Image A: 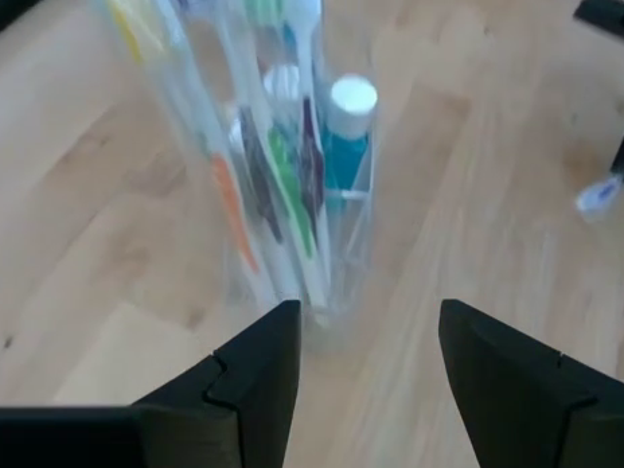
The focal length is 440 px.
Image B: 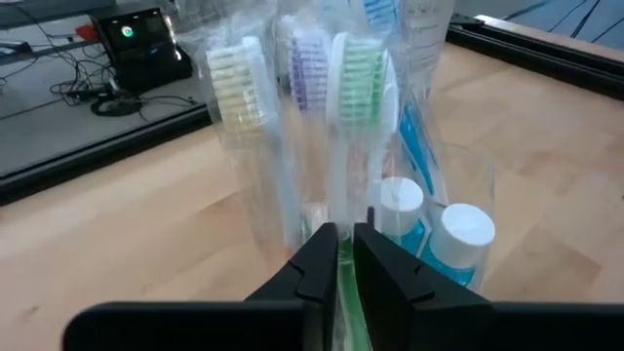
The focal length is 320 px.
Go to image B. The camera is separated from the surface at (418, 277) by 6.7 cm.
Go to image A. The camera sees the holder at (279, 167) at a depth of 17.1 cm.
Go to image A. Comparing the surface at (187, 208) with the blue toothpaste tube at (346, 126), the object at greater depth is the surface at (187, 208).
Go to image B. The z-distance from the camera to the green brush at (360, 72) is 9.8 cm.
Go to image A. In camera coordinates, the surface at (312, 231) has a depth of 19.4 cm.
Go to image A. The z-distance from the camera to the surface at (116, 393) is 23.0 cm.
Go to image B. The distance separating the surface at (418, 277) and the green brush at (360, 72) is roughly 6.3 cm.
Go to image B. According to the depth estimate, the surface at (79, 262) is 23.2 cm from the camera.
